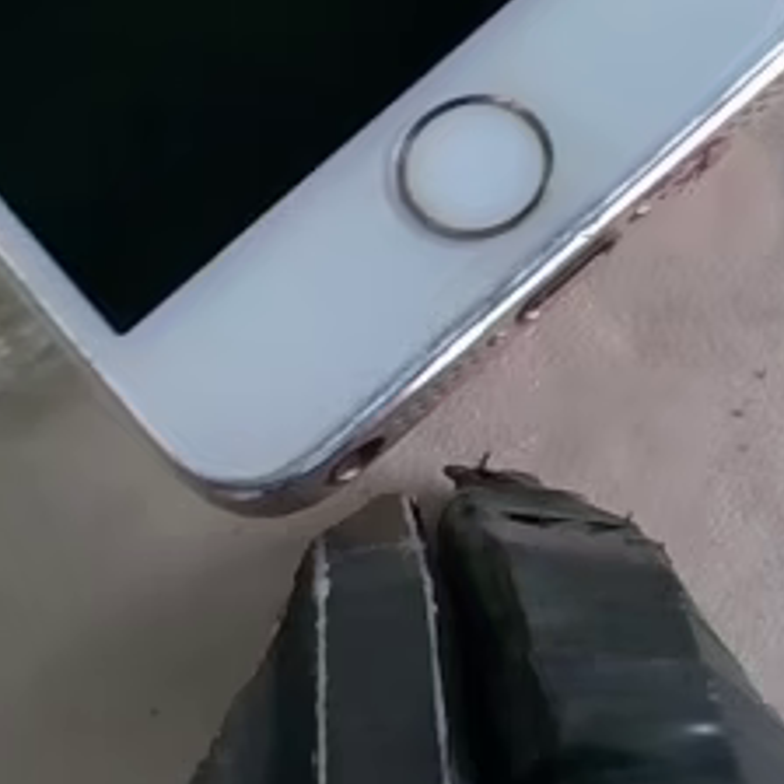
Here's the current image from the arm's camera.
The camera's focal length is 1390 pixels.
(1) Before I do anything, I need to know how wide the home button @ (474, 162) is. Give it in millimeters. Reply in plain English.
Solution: The breadth of the home button @ (474, 162) is about 10 millimeters.
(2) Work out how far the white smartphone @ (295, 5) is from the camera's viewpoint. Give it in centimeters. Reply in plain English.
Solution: Measured from the camera, the white smartphone @ (295, 5) is 9.8 centimeters away.
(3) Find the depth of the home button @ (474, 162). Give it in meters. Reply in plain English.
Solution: Relative to the camera, the home button @ (474, 162) sits at a depth of 0.092 meters.
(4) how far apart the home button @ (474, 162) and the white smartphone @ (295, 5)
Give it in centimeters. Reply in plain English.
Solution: Straight-line distance, the home button @ (474, 162) to the white smartphone @ (295, 5): 1.8 centimeters.
